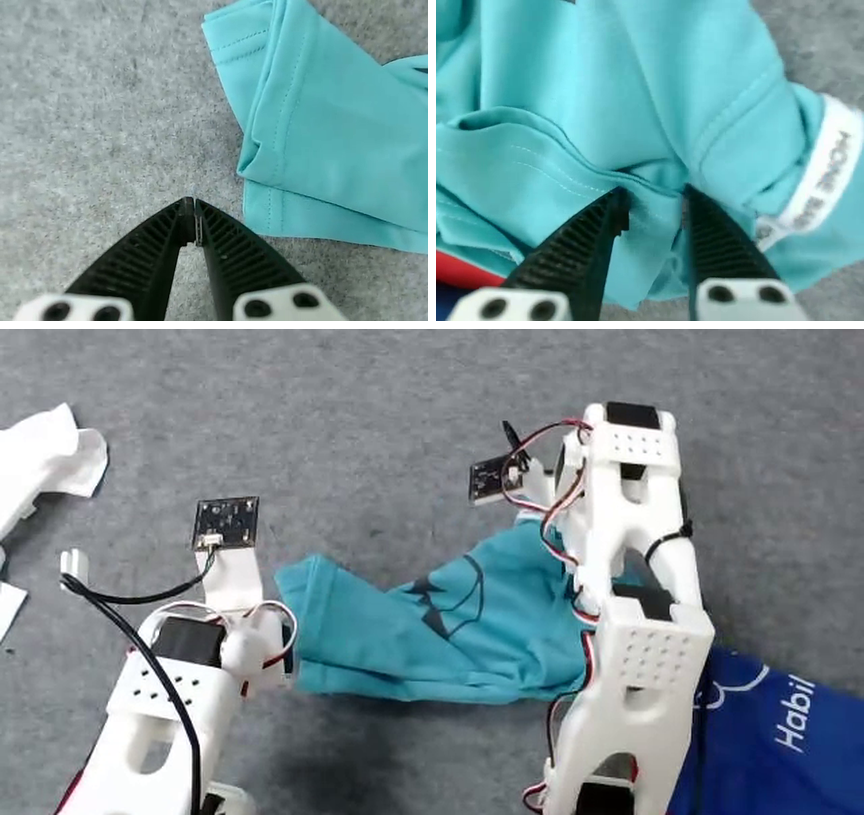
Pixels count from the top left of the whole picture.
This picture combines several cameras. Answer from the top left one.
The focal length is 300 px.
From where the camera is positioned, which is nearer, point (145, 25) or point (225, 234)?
point (225, 234)

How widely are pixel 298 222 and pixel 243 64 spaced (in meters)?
0.083

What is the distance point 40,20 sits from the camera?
146 millimetres

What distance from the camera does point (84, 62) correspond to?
150mm

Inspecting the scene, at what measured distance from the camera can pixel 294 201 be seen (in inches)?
6.03

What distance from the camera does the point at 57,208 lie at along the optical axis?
16.3 cm

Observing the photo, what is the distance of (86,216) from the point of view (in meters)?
0.164

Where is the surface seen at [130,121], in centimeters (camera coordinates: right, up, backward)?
(-3.9, 1.8, -15.5)

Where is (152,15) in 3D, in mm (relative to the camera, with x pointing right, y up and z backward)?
(-26, 68, -147)

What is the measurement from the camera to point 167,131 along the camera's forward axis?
15.7cm

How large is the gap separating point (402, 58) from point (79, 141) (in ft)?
0.554

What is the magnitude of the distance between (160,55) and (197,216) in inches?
3.20

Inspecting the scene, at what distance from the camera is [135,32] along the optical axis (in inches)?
5.81

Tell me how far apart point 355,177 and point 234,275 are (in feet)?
0.309

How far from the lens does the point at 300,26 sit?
135 mm

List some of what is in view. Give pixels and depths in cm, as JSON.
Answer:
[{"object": "teal shirt", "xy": [321, 147], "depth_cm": 14.8}]

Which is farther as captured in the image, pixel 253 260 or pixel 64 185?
pixel 64 185

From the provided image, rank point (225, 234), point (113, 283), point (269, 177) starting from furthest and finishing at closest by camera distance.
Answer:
point (269, 177) > point (225, 234) > point (113, 283)
